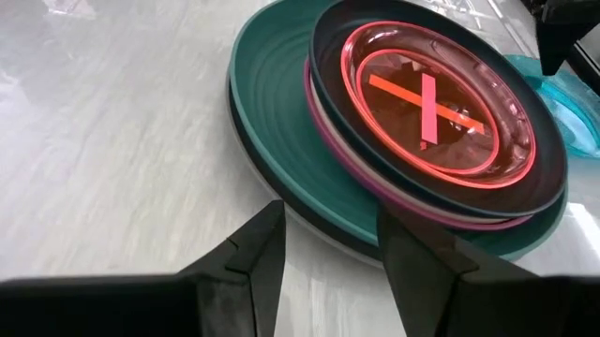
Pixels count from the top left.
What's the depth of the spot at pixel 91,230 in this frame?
I'd estimate 15.6 centimeters.
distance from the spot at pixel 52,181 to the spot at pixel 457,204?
Roughly 21.9 centimeters.
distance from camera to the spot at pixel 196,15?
27.5 centimeters.
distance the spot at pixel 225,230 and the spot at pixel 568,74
Somewhere around 48.7 centimeters.
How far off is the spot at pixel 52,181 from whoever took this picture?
It's roughly 16.5 centimeters from the lens.
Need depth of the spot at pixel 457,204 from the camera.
Around 16.2 centimeters.
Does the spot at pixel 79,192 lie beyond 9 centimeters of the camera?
yes
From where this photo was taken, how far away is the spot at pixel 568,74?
40.1 centimeters.
